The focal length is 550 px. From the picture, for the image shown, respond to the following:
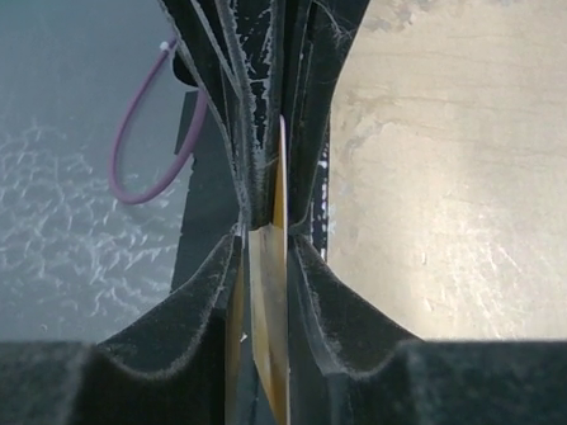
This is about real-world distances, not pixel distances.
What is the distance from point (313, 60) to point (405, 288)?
25.0cm

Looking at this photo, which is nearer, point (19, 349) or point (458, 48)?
point (19, 349)

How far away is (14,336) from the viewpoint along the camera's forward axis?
1.353 feet

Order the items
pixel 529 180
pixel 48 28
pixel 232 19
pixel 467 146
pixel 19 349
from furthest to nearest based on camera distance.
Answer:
pixel 48 28 > pixel 467 146 > pixel 529 180 > pixel 232 19 > pixel 19 349

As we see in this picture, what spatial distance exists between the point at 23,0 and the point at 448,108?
52.8 cm

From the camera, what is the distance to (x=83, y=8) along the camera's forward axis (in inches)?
23.42

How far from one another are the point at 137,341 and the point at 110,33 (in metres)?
0.544

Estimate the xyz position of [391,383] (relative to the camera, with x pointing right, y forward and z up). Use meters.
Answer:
(0.008, 0.040, -0.012)

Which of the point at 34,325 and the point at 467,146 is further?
the point at 34,325

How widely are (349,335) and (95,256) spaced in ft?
1.238

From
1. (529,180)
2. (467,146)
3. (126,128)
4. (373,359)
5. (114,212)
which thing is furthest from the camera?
(126,128)

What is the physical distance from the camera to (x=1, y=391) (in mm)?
32

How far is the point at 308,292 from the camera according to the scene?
10.0cm

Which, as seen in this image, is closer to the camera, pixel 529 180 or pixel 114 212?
pixel 529 180

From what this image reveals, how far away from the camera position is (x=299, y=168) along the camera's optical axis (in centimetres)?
13.5

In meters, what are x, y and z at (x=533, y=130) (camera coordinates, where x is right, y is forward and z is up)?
(0.167, 0.370, 0.056)

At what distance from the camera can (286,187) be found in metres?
0.134

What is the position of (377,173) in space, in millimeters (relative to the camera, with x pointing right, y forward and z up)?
(66, 392, 28)

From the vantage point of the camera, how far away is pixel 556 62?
0.390 meters

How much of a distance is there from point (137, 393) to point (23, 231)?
467 mm

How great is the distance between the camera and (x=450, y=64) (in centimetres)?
41.7

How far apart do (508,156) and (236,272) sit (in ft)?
0.990

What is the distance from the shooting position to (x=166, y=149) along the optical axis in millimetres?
455
